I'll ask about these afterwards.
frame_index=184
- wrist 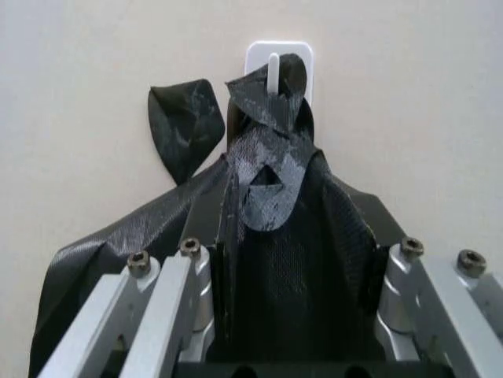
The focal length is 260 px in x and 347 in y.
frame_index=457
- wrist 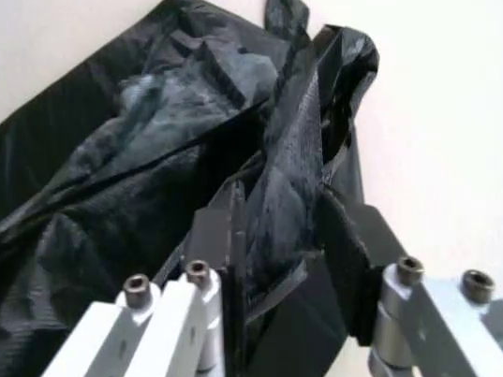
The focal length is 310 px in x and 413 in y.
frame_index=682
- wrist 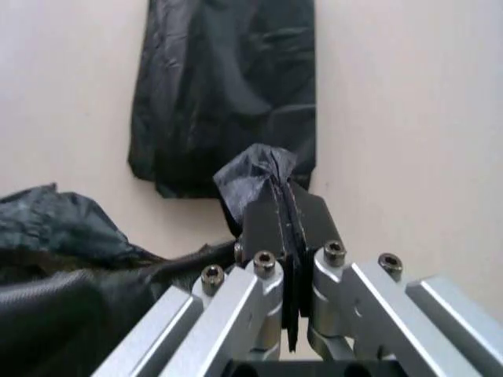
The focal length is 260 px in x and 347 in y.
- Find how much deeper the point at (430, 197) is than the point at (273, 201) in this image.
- 26.8 cm
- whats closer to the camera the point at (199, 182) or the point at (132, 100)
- the point at (199, 182)
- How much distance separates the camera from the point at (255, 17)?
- 42.0 cm
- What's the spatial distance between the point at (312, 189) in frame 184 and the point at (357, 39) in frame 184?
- 9.5 cm
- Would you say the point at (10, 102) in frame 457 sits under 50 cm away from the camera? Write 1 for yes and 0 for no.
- 1
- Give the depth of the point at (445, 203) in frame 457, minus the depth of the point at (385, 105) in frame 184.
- 20.1 cm
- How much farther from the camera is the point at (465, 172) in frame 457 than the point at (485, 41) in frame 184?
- 22.3 cm
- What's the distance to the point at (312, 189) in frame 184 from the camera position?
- 13.3 cm
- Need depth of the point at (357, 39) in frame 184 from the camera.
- 17.3 cm
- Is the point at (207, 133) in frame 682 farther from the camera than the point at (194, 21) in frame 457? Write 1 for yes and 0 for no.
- 1
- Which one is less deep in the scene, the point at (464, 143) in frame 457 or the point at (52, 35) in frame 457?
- the point at (52, 35) in frame 457
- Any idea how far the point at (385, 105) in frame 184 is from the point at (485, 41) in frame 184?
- 6.4 cm
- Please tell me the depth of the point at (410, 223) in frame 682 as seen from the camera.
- 39.5 cm
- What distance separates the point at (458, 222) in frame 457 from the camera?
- 36.6 cm
